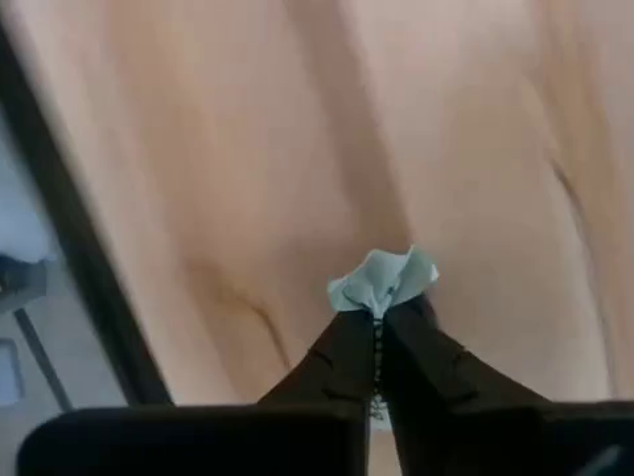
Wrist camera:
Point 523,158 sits 3 inches from the camera.
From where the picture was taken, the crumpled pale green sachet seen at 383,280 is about 4 inches away.
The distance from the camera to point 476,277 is 4 inches.
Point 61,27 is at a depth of 5 inches.
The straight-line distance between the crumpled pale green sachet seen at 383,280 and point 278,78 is 2 inches.
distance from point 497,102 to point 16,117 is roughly 6 inches
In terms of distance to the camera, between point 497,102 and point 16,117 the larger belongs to point 16,117.
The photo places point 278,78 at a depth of 4 inches.
